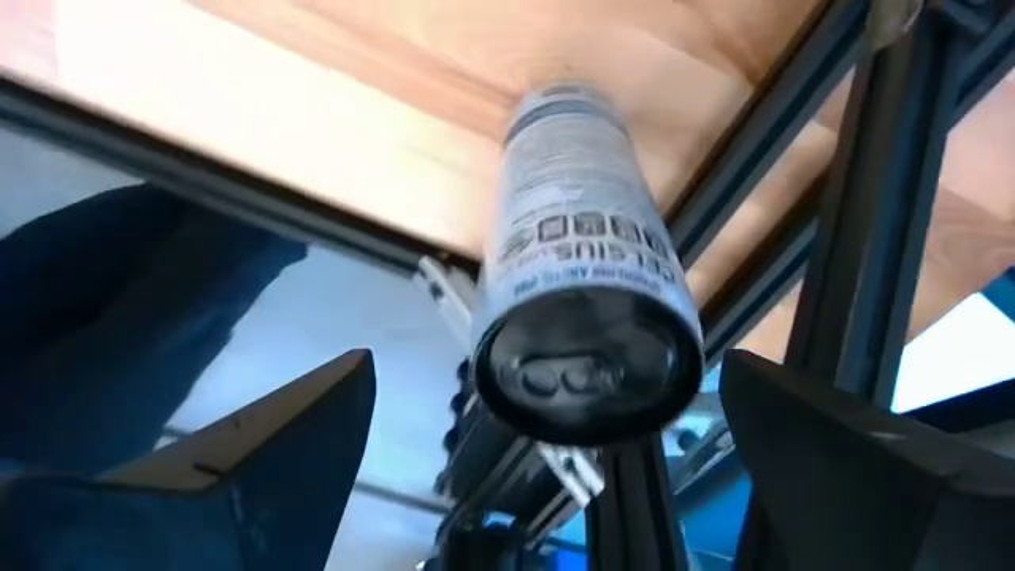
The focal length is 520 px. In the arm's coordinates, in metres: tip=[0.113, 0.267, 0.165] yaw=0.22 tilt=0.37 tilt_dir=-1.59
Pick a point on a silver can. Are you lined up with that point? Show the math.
Silver can: at (578, 254)
Spot straight below the gripper: (558, 316)
Error right in the picture ≈ 0.003 m
Error up in the picture ≈ 0.010 m
Picture right, in the arm's axes = (cos(yaw), sin(yaw)) = (cos(0.22), sin(0.22)) = (0.976, 0.218)
Picture up, in the arm's axes = (-sin(yaw), cos(yaw)) = (-0.218, 0.976)
Move = error right × picture right + error up × picture up = 0.003 × (0.976, 0.218) + 0.010 × (-0.218, 0.976) = (0.001, 0.010) m
New position = tip + move = (0.113, 0.267) + (0.001, 0.010) = (0.114, 0.277) m
Length of the move = √(0.001² + 0.010²) = 0.010 m
Lined up (within 0.02 m)? 0.010 < 0.02, so yes
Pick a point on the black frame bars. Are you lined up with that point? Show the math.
Black frame bars: at (865, 206)
Spot straight below the gripper: (558, 316)
Error right in the picture ≈ 0.085 m
Error up in the picture ≈ 0.008 m
Picture right, in the arm's axes = (cos(yaw), sin(yaw)) = (cos(0.22), sin(0.22)) = (0.976, 0.218)
Picture up, in the arm's axes = (-sin(yaw), cos(yaw)) = (-0.218, 0.976)
Move = error right × picture right + error up × picture up = 0.085 × (0.976, 0.218) + 0.008 × (-0.218, 0.976) = (0.081, 0.026) m
New position = tip + move = (0.113, 0.267) + (0.081, 0.026) = (0.194, 0.293) m
Length of the move = √(0.081² + 0.026²) = 0.085 m
Lined up (within 0.02 m)? 0.085 ≥ 0.02, so no
